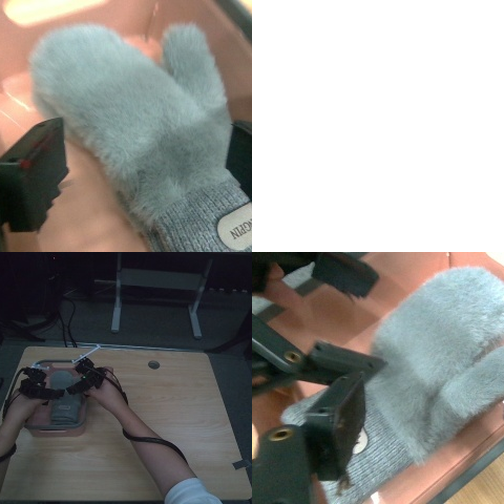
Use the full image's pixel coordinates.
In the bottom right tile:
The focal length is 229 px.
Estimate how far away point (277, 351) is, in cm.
10.5
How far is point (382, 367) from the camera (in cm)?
16.1
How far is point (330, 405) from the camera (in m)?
0.07
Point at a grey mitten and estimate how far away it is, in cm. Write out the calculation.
Position in the image: (443, 357)
Edges: (375, 341), (454, 435)
Size in pixels = √((454 − 375)² + (435 − 341)²) = 123 px
Actual size ≈ 9.1 cm
Depth = focal length × actual size / size in pixels = 229 × 9.1 / 123 = 16.9 cm
